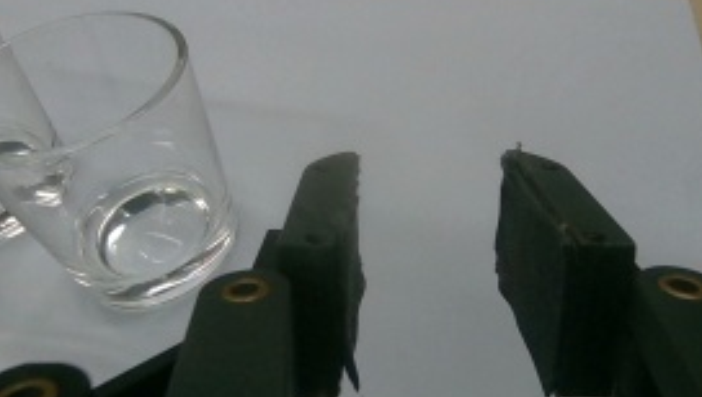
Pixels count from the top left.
Query: For this image, determine the depth of the spot at x=290, y=3. Report lengths in mm. A rough figure will do.
Result: Approximately 354 millimeters.
Query: Camera distance of the spot at x=558, y=282, in mm? A rough figure will do.
Result: Roughly 74 millimeters.
Query: Need depth of the spot at x=76, y=228 from the camera. Report lengths in mm. A rough figure will do.
Result: Looks like 173 millimeters.
Query: Tell me the distance between the camera and the spot at x=282, y=393. Report lengths in mm. A rough figure will do.
Result: Around 55 millimeters.
Query: Farther one, the spot at x=202, y=83 or the spot at x=690, y=101?
Result: The spot at x=202, y=83 is the more distant one.
Query: quick q: the spot at x=579, y=161 under 180 millimeters from the cam?
Result: no
